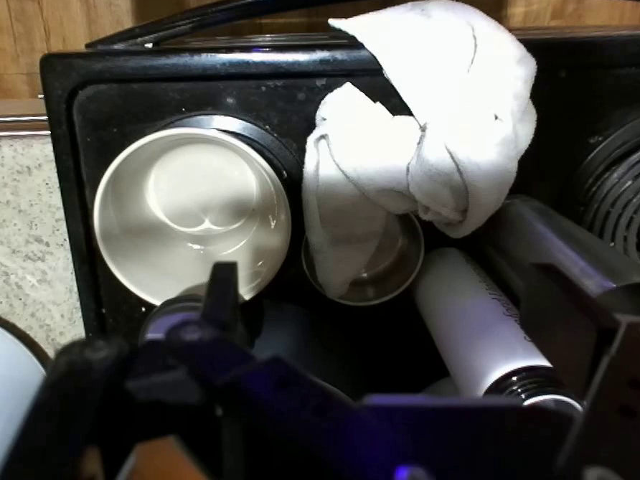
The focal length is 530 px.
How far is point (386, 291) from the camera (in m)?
0.496
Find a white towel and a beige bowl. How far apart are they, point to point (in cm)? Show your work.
White towel: pixel (455, 121), depth ~ 41.3 cm
Beige bowl: pixel (189, 215), depth ~ 49.7 cm
Offset in the image plane ~ 23.4 cm
Depth offset = 49.7 - 41.3 = 8.4 cm
Distance = sqrt(offset in the image plane**2 + depth offset**2) = sqrt(23.4**2 + 8.4**2) = 24.9 cm
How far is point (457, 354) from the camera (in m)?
0.410
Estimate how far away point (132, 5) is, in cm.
133.0
